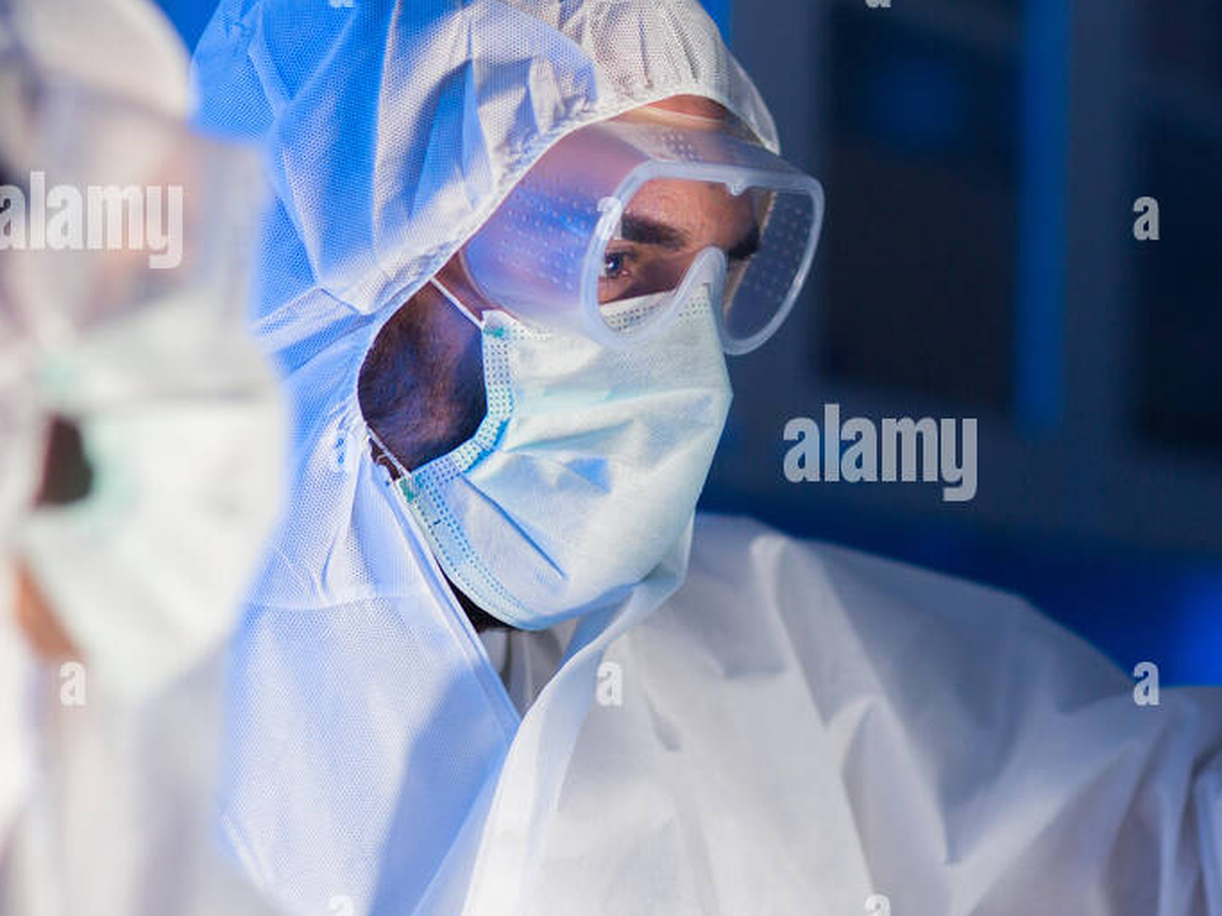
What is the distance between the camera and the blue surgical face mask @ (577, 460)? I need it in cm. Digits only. 113.5
